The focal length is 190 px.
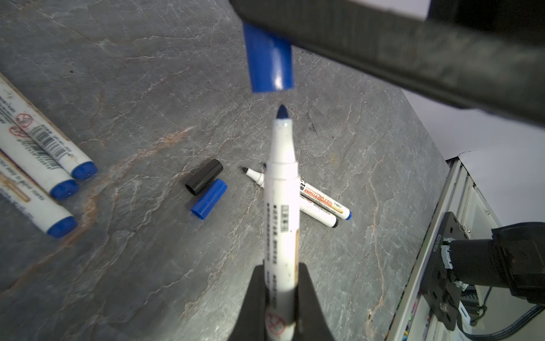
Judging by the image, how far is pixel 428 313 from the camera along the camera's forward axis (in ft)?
0.898

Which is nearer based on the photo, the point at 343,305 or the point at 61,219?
the point at 61,219

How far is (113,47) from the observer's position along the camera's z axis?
177 mm

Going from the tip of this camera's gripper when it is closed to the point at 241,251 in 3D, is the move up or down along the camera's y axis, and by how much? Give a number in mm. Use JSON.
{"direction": "down", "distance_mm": 20}

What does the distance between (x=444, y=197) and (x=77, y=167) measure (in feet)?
1.871

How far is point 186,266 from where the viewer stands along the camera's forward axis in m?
0.152

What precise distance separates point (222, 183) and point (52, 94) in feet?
0.462

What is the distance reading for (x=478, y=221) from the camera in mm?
450

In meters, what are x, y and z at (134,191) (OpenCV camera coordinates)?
(-0.111, 0.017, 0.151)

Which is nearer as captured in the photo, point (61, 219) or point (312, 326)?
point (312, 326)

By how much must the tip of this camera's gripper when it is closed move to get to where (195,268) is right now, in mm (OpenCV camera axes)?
(-64, 25, 60)

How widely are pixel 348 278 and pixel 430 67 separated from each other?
236mm

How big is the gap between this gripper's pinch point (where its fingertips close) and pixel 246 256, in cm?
8.9

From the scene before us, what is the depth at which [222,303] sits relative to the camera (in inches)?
6.12

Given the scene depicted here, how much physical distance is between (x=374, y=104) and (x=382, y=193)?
0.177m

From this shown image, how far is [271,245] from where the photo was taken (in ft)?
0.210

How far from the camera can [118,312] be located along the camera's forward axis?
4.96 inches

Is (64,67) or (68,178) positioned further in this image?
(64,67)

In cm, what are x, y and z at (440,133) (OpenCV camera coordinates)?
(43.2, -8.3, 50.3)

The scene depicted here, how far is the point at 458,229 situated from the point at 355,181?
0.274 m

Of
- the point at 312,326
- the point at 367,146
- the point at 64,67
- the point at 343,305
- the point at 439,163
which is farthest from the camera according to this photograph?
the point at 439,163

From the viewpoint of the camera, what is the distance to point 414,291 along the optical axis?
272 millimetres

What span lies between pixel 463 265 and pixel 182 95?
1.465 feet

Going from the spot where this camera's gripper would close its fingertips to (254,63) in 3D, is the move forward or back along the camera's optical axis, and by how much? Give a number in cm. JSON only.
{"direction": "back", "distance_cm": 3.8}

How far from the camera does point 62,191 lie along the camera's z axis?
12.4 centimetres

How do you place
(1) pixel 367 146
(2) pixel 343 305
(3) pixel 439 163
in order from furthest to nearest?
(3) pixel 439 163
(1) pixel 367 146
(2) pixel 343 305

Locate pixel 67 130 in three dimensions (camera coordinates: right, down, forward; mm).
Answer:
(-156, -26, 143)
